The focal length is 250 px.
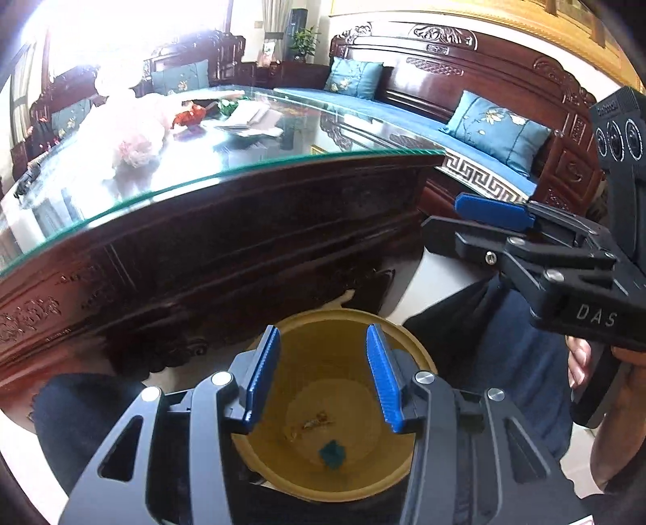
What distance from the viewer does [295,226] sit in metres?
0.308

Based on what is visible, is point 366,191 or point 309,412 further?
point 309,412

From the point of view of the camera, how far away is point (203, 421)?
0.053m

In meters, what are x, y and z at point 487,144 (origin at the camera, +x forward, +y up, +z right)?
(0.828, 0.557, 0.725)

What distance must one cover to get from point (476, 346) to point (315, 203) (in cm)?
28.3

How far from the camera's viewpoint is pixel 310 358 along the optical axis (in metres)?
0.453

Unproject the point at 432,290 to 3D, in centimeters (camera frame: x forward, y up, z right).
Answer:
(81.3, -7.1, 37.6)

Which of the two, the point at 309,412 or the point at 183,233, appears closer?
the point at 183,233

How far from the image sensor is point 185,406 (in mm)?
61

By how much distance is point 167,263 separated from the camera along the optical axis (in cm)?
22.9

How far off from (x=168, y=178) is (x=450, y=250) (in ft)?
0.747

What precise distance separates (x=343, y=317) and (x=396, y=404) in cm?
32.1

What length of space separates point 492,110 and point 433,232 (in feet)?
4.051

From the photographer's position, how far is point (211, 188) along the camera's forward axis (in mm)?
192

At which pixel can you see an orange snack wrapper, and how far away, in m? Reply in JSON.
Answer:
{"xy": [313, 422], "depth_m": 0.470}

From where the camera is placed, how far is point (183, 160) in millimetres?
212

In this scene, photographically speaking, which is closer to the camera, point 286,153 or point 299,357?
point 286,153

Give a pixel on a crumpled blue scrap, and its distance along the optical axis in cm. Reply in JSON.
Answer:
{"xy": [332, 453], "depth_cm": 42.2}

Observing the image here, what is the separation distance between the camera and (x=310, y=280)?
37.8 cm

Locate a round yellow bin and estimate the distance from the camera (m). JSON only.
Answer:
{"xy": [350, 363], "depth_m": 0.469}
